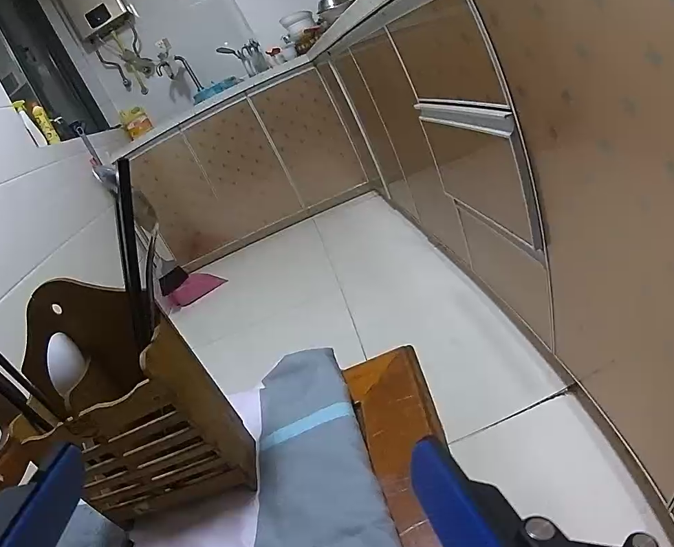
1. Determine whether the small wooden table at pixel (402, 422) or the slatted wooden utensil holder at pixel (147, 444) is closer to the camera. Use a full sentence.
In the comparison between the small wooden table at pixel (402, 422) and the slatted wooden utensil holder at pixel (147, 444), the closer to the camera is the slatted wooden utensil holder.
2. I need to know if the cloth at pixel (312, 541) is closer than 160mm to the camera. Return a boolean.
False
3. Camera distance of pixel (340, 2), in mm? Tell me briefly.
The camera is separated from pixel (340, 2) by 1720mm.
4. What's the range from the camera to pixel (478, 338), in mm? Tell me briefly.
Pixel (478, 338) has a depth from the camera of 984mm.
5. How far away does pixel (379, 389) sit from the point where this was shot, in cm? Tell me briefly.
Looking through the camera, pixel (379, 389) is about 33.9cm away.
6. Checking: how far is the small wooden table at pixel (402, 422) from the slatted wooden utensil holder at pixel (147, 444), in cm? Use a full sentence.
The vector from the small wooden table at pixel (402, 422) to the slatted wooden utensil holder at pixel (147, 444) has a length of 18.5cm.
